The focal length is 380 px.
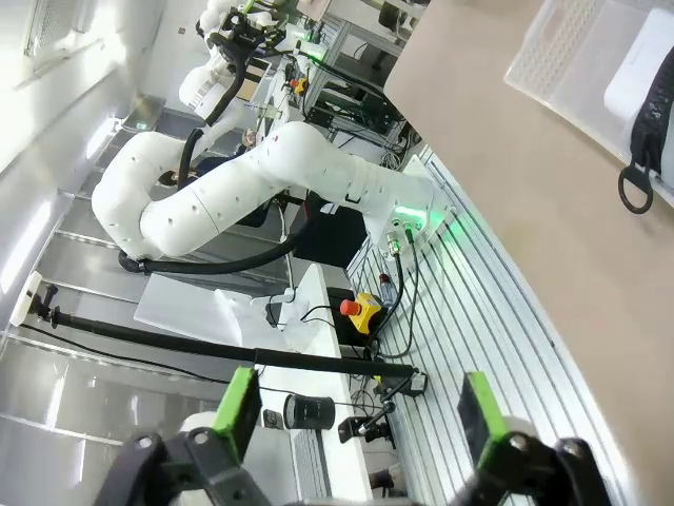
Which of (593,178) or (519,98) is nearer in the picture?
(593,178)

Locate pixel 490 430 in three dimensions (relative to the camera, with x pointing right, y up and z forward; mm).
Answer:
(46, -48, 98)

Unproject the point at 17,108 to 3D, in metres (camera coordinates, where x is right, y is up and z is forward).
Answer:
(-2.225, 1.111, 1.889)

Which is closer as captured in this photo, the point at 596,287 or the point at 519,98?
the point at 596,287

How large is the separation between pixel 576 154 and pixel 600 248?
0.115 m

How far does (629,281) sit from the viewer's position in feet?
0.956

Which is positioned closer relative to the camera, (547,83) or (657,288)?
(657,288)

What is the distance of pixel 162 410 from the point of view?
234.7 centimetres

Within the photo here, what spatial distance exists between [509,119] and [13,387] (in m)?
2.980

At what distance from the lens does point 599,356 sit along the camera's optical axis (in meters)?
0.305

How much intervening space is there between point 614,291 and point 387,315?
462 mm

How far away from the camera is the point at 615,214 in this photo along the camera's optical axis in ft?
1.032

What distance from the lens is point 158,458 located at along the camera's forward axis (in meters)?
0.088

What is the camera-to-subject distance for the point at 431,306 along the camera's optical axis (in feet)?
2.095

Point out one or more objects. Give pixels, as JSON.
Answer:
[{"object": "basket", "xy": [558, 47]}]

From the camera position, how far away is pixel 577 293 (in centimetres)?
34.7

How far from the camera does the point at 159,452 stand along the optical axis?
0.089 meters

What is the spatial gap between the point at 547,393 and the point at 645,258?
192 millimetres
